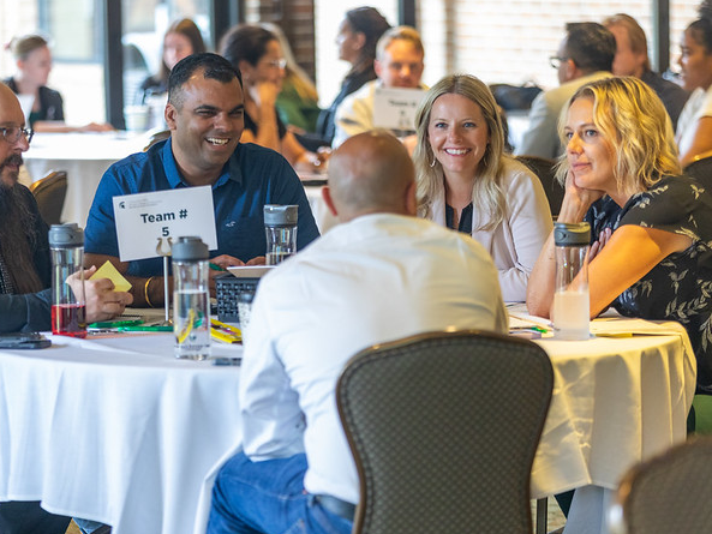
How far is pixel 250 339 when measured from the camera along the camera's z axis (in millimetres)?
4468

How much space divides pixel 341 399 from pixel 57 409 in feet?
3.94

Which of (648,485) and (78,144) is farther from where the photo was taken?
(78,144)

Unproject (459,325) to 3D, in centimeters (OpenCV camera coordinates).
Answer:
(18, 10, 434)

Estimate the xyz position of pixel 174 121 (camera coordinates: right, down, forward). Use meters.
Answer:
(-0.51, -0.41, 7.08)

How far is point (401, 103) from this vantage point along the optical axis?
12.2 metres

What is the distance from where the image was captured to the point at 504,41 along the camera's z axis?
64.8ft

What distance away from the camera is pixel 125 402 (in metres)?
4.99

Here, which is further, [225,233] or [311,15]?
[311,15]

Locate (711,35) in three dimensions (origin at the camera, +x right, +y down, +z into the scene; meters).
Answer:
(1.81, -1.18, 12.89)

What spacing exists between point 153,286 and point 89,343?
3.56 feet

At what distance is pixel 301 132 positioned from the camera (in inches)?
590

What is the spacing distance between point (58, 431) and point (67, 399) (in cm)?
8

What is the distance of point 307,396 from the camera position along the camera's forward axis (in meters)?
4.38

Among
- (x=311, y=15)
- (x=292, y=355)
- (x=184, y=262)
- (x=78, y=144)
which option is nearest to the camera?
(x=292, y=355)

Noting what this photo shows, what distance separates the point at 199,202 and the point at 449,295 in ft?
5.88

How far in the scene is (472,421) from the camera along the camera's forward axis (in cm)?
418

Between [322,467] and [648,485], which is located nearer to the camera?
[648,485]

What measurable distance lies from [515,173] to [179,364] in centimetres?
234

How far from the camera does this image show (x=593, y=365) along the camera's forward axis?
5205mm

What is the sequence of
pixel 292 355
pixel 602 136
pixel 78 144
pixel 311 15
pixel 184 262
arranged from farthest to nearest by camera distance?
pixel 311 15
pixel 78 144
pixel 602 136
pixel 184 262
pixel 292 355

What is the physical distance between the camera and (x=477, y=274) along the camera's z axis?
14.5 feet

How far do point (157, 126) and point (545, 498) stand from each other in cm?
815
